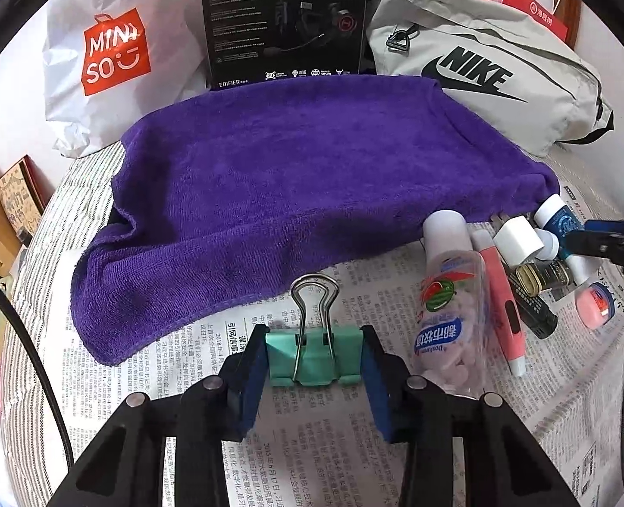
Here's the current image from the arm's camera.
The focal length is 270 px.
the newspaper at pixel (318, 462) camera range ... 8.7 cm
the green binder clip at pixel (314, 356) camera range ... 10.4 cm
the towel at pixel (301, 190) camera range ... 17.7 cm
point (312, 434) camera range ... 9.6 cm
